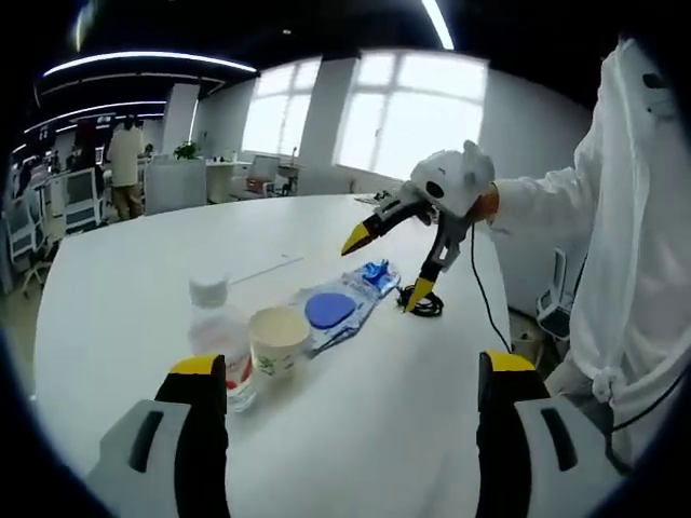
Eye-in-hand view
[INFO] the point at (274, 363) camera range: 23 centimetres.
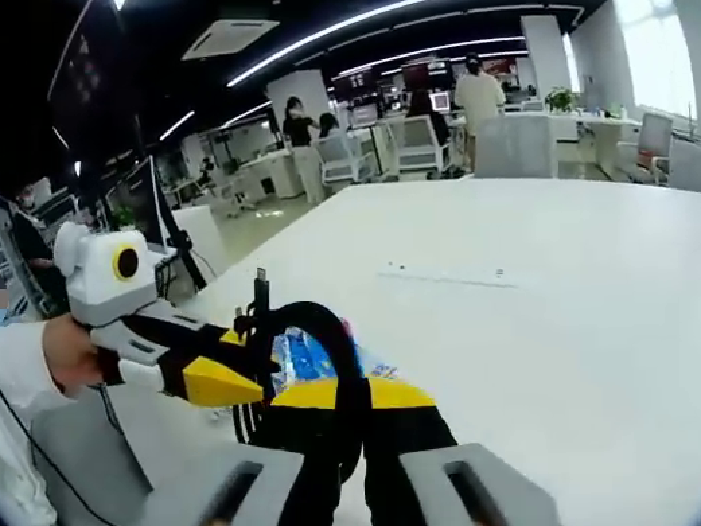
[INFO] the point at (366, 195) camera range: 108 centimetres.
